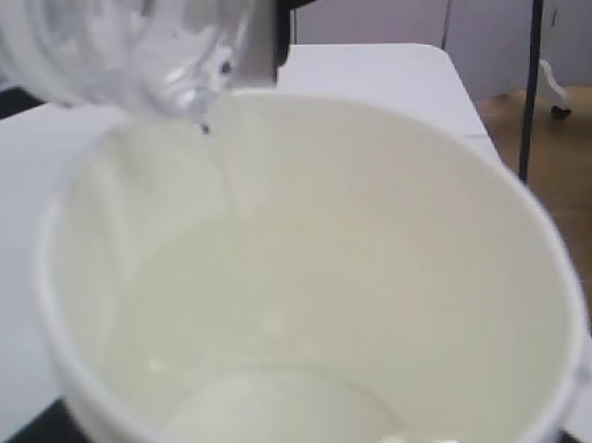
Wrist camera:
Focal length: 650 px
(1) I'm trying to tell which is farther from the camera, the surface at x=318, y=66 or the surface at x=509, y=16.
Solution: The surface at x=509, y=16 is further away.
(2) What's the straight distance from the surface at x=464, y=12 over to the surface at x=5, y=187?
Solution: It's about 192 centimetres.
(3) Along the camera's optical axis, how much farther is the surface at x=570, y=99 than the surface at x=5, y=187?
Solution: 195 centimetres, approximately.
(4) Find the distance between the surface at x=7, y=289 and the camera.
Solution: Roughly 31 centimetres.
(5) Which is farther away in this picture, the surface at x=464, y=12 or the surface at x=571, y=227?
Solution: The surface at x=464, y=12 is the farther one.
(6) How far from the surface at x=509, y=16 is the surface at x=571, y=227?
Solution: About 75 centimetres.
